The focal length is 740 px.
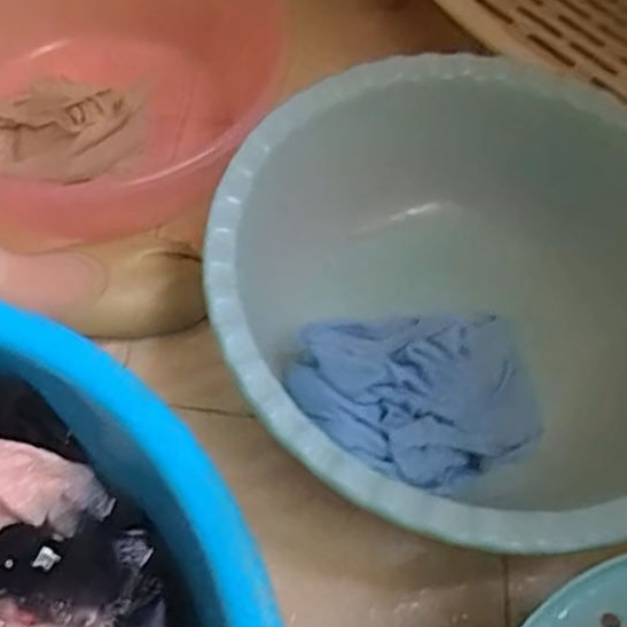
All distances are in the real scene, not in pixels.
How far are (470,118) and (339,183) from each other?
4.59 inches

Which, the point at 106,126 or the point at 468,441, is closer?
the point at 468,441

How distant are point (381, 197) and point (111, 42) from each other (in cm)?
40.2

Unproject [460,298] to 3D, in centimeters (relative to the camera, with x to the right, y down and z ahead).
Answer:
(12.1, -1.3, 63.2)

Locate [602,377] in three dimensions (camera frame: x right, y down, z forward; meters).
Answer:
(0.222, 0.049, 0.601)

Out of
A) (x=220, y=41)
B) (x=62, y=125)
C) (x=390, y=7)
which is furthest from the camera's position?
(x=390, y=7)

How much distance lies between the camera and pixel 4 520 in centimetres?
42.5

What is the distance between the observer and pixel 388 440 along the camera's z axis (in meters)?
0.509

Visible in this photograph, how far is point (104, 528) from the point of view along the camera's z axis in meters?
0.424

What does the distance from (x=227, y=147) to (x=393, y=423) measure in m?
0.244

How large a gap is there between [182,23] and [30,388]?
1.583 ft

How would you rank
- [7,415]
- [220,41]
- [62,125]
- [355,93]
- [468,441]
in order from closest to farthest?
[7,415] → [468,441] → [355,93] → [62,125] → [220,41]

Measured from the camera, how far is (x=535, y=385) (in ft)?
2.035

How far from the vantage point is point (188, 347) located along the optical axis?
1.979 ft

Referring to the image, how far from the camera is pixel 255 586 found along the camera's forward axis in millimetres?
358

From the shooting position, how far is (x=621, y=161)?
1.896 ft

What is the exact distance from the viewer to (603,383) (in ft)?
1.972

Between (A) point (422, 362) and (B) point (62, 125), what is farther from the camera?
(B) point (62, 125)

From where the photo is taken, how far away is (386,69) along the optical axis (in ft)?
1.963

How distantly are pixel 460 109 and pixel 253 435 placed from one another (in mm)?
307

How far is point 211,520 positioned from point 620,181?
0.406 metres

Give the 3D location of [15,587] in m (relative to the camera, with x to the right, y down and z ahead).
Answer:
(-0.166, 0.152, 0.406)

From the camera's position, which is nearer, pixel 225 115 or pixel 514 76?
pixel 514 76
